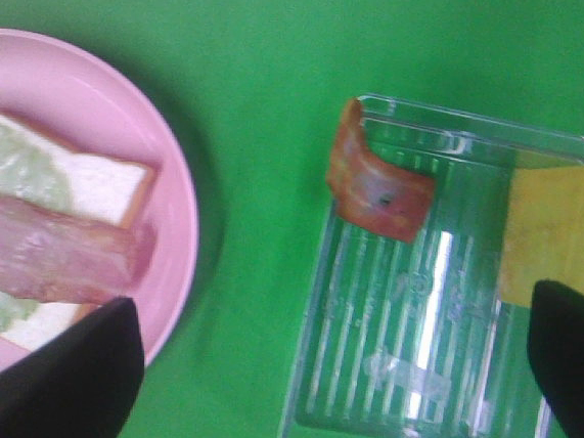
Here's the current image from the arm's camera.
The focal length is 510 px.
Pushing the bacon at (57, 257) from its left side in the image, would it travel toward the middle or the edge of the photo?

The middle

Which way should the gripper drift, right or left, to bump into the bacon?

Left

